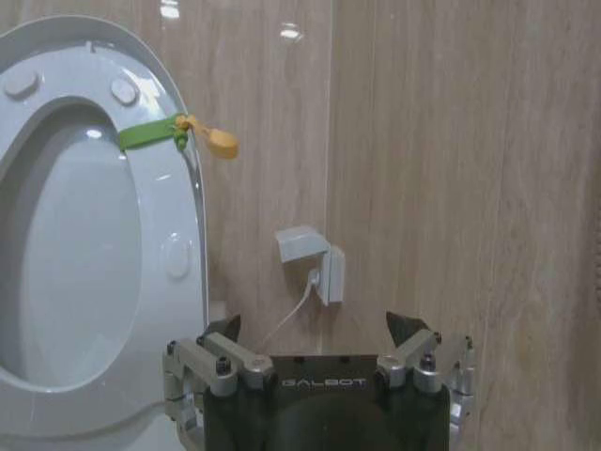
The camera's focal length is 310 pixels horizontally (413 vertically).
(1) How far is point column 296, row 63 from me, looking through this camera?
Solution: 0.723 m.
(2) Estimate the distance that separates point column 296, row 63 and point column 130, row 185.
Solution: 0.445 m.
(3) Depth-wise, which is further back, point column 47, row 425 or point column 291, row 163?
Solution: Point column 291, row 163.
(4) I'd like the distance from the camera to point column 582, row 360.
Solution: 0.244 m.
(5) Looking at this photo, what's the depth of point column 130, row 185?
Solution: 0.437 m.
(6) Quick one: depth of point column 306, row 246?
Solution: 0.660 m.
